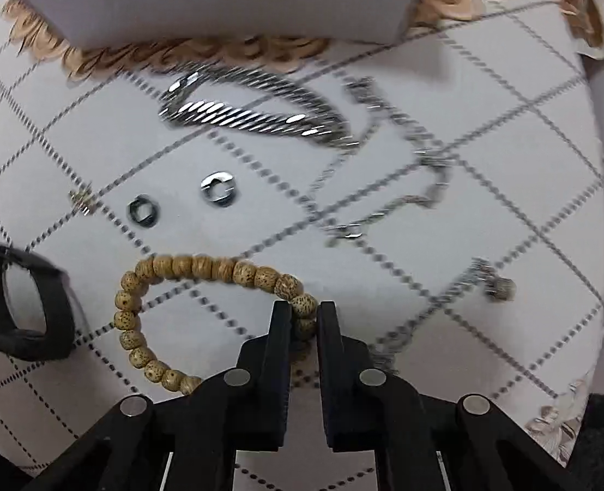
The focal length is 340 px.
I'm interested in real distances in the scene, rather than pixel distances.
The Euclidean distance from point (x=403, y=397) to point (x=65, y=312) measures 14.9cm.
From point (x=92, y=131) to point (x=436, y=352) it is 19.1cm.
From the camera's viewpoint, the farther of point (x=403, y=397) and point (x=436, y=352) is point (x=436, y=352).
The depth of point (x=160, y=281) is 13.2cm.
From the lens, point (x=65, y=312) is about 13.0cm away.
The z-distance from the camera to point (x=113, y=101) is 13.8cm.
